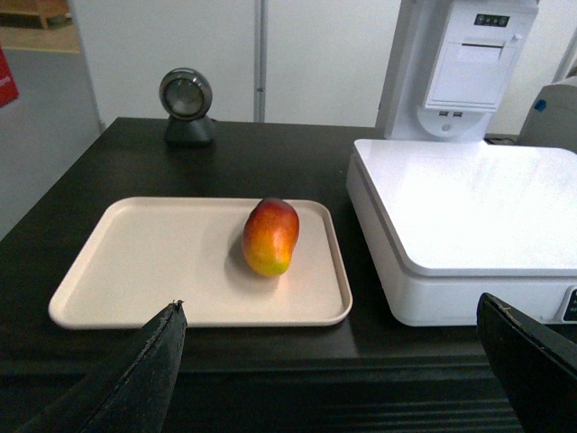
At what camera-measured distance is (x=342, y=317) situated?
1.184ft

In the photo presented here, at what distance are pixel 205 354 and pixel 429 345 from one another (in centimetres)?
21.7

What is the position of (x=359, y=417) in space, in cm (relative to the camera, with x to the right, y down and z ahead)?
(6.5, 20.3, 37.7)

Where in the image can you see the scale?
(477, 217)

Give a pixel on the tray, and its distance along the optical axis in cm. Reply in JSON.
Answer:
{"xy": [143, 262], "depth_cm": 42.1}

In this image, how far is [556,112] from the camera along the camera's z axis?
2.202 feet

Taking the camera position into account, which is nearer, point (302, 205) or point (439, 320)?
point (439, 320)

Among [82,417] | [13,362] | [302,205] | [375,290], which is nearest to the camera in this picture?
[82,417]

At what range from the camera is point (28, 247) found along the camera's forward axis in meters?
0.432

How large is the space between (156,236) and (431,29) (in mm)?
478

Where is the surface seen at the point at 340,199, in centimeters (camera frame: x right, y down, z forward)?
(6.7, -3.8, 56.0)

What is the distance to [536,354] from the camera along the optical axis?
7.8cm

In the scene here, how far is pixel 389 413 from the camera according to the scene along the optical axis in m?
0.379

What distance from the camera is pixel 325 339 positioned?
355 millimetres

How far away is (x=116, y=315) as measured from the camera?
1.180 ft

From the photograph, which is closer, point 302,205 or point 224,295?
point 224,295

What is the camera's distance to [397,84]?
0.586m

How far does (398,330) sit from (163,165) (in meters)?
0.463

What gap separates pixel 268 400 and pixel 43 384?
203mm
